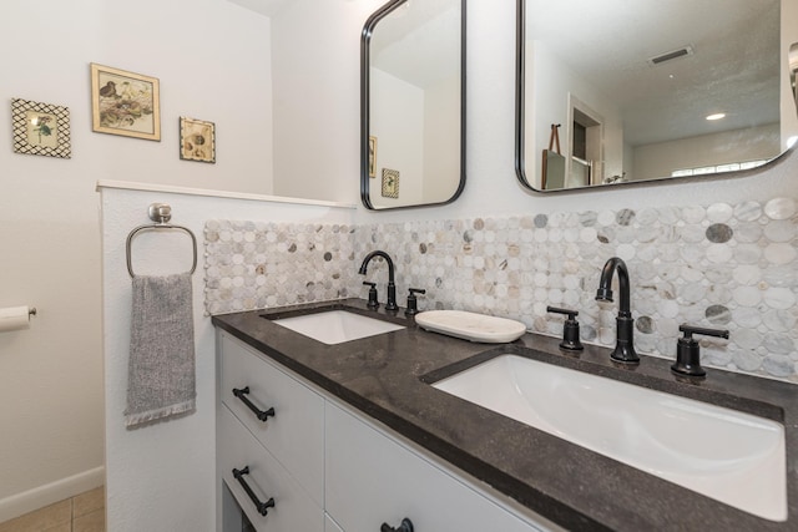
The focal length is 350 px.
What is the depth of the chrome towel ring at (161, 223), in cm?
102.0
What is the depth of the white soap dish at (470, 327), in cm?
89.4
